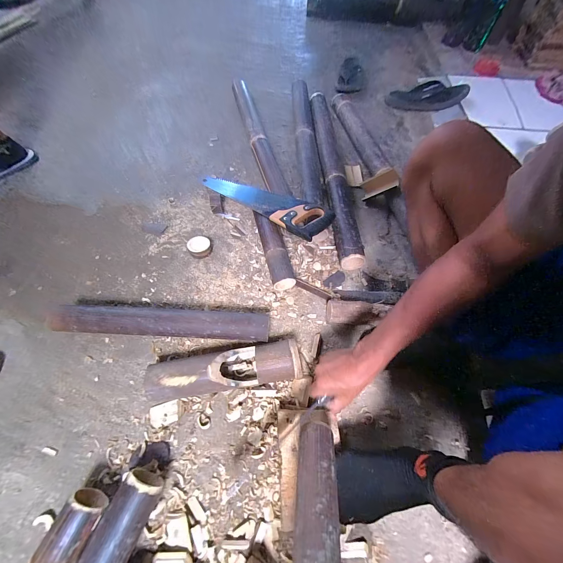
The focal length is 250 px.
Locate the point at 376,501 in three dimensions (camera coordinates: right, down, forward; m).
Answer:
(0.152, 0.354, 0.403)

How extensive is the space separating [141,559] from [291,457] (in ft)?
0.931

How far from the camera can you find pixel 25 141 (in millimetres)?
868

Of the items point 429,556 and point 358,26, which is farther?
point 358,26

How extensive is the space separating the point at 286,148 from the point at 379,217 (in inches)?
17.33

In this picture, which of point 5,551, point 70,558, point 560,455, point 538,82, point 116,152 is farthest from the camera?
point 538,82

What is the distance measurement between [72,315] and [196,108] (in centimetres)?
90.4

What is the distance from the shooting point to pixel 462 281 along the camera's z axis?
0.341 metres

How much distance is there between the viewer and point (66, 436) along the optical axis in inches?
19.01

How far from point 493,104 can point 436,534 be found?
139.2 cm

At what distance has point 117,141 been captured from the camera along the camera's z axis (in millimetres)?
909

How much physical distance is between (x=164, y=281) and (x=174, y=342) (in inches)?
6.72

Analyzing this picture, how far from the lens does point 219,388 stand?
0.508 m

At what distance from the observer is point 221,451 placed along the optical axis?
48.6 centimetres

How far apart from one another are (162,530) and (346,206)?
0.789m

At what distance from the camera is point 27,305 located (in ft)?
1.978

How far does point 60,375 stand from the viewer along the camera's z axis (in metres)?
0.536

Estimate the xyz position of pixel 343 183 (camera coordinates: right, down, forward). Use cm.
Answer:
(18.0, -28.8, 73.6)

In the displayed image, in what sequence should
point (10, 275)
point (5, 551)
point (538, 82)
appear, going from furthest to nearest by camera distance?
1. point (538, 82)
2. point (10, 275)
3. point (5, 551)

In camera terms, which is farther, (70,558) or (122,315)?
(122,315)

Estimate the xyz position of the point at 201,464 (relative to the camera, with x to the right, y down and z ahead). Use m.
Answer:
(-0.150, 0.346, 0.474)

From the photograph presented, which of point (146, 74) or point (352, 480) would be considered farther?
point (146, 74)

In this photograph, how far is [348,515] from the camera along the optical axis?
15.67 inches
